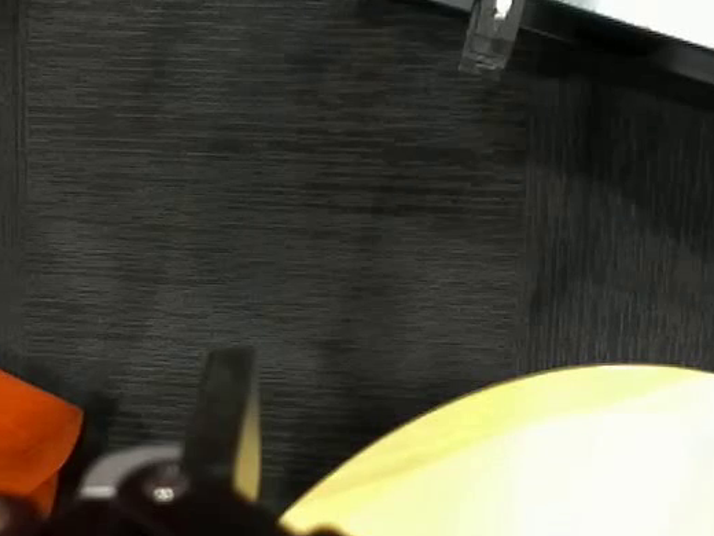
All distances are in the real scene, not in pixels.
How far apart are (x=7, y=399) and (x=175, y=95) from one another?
0.397 meters

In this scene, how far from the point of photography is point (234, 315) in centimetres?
119.7

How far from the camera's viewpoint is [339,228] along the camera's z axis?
1.174 m

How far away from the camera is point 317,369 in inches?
47.08

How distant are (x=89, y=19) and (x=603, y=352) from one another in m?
0.708

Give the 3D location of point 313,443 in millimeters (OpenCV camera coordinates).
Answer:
(-52, 210, 1207)

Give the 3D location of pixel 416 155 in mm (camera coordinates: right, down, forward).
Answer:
(68, -128, 1155)

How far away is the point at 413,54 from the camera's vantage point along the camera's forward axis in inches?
44.92

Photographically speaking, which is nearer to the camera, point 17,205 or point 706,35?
point 706,35

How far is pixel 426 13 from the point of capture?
1.134 meters

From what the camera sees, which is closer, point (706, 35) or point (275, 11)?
point (706, 35)

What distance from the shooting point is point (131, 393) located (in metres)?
1.221

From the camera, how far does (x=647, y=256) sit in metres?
1.144

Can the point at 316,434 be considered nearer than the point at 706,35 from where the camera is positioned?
No

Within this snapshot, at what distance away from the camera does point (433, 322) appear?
3.860ft

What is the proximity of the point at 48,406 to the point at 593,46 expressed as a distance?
74.2 centimetres

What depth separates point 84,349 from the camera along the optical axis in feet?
4.001

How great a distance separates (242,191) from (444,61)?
27.6 cm

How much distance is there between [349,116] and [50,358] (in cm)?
47.0

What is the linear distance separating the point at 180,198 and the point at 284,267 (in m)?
0.148

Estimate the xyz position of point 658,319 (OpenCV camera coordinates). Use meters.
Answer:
(0.341, 0.059, 1.152)
